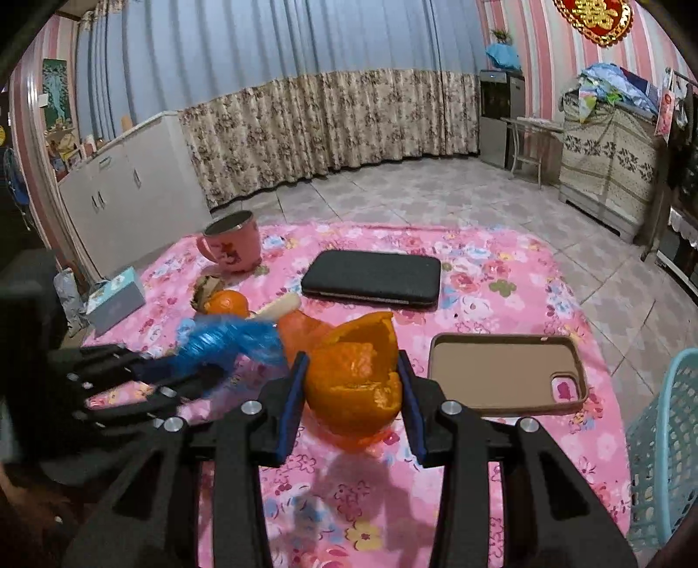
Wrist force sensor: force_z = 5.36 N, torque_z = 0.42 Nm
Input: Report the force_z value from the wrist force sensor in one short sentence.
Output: The force_z reading is 5.36 N.
Input: If you measured from the camera, would the point at (353, 380) or the brown phone case at (501, 372) be closer?
Output: The point at (353, 380).
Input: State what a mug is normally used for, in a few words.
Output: Holding drinks
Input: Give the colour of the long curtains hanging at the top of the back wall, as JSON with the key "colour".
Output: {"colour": "blue"}
Input: So how far away from us is pixel (559, 368) in this picture?
Output: About 17.7 centimeters.
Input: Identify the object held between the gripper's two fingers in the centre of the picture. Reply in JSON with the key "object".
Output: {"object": "partly peeled orange"}
